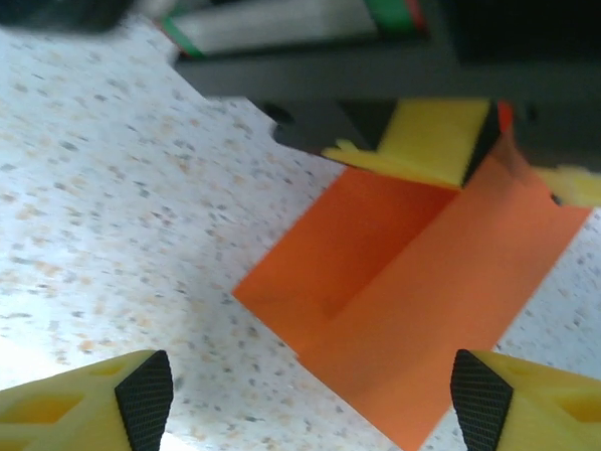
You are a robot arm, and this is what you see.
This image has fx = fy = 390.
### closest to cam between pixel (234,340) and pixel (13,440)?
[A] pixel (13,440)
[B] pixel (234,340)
A

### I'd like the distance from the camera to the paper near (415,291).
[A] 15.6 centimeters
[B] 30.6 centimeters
A

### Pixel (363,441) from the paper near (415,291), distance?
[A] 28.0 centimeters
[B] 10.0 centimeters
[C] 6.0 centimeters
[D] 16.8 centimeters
C

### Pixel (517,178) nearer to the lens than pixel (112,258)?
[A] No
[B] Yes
A

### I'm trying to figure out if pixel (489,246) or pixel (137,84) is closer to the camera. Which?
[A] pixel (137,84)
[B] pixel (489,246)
A

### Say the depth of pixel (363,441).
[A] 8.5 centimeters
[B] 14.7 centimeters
B

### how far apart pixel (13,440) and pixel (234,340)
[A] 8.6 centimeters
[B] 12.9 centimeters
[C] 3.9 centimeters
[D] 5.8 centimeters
A

